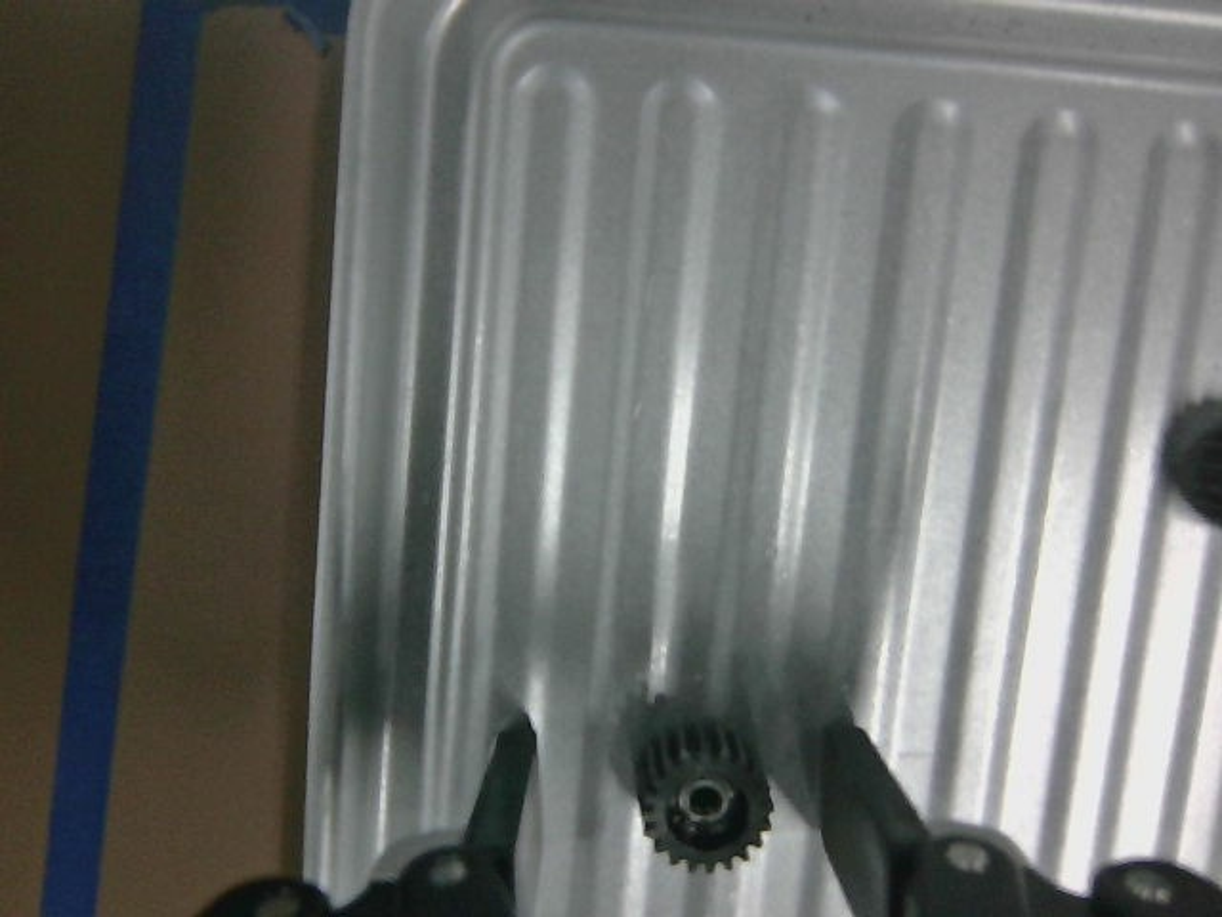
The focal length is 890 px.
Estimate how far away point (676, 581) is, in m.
0.15
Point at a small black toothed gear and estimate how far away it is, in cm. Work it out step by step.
Location: (701, 784)
Opposite edges: (640, 807), (765, 782)
Size in the image = √((765 - 640)² + (807 - 782)²) = 127 px
Physical size ≈ 2.1 cm
Depth = focal length × physical size / size in the image = 890 × 2.1 / 127 = 14.7 cm
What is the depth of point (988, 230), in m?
0.14
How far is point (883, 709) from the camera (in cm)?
15.2
